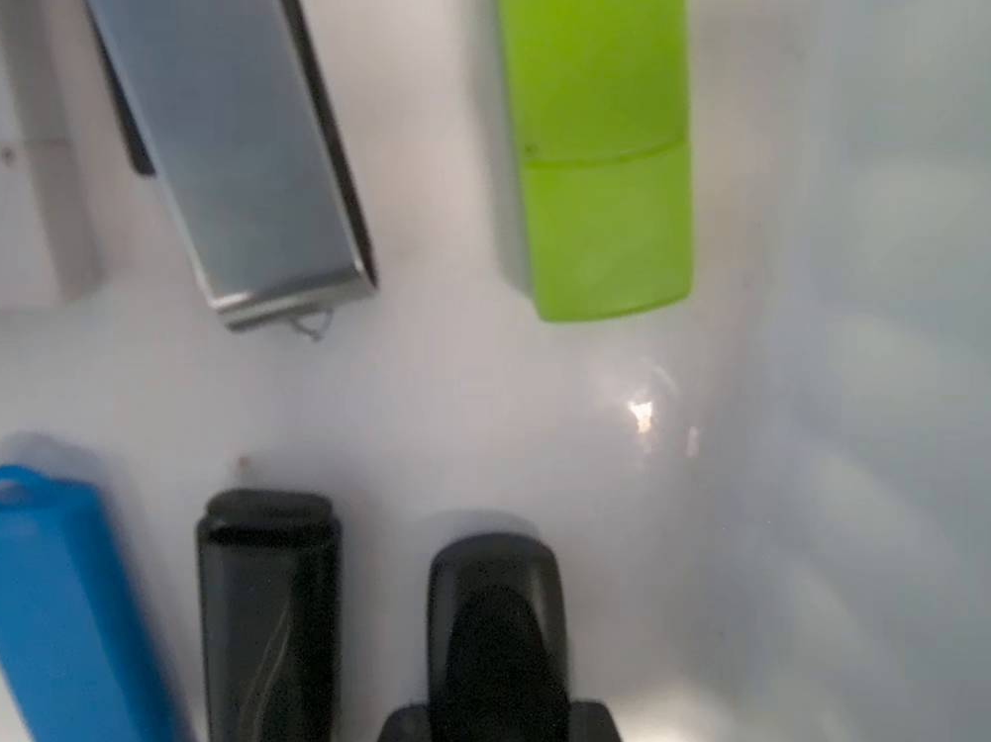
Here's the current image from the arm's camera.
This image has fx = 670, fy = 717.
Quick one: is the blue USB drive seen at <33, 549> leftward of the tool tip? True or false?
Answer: True.
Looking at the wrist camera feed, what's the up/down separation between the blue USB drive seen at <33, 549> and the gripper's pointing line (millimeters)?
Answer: 26 millimetres up.
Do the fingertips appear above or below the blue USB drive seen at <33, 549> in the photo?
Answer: Below.
